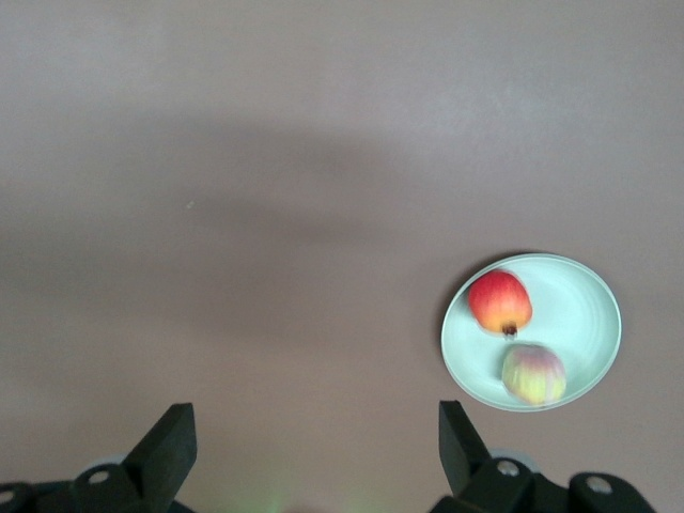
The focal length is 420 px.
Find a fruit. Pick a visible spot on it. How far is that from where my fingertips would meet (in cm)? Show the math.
Where the fingertips would meet: pixel (317, 408), depth: about 16.4 cm
Fruit: pixel (499, 304), depth: about 48.9 cm
Ahead = object depth - fingertip depth = 48.9 - 16.4 = 32.5 cm
Right of the fingertips: about 19.5 cm
Down from the fingertips: about -0.5 cm
Distance = sqrt(ahead^2 + right^2 + down^2) = sqrt(32.5^2 + 19.5^2 + (-0.5)^2) = 37.9 cm
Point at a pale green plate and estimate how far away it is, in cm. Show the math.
Pixel: (575, 312)
Edge pixels: (442, 332), (620, 332)
Apparent span = 620 - 442 = 178 px
Physical span: about 22.4 cm
Depth = focal length * physical span / apparent span = 420 * 22.4 / 178 = 52.9 cm
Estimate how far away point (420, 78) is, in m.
0.481
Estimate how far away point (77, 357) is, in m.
0.672
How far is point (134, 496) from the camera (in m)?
0.096
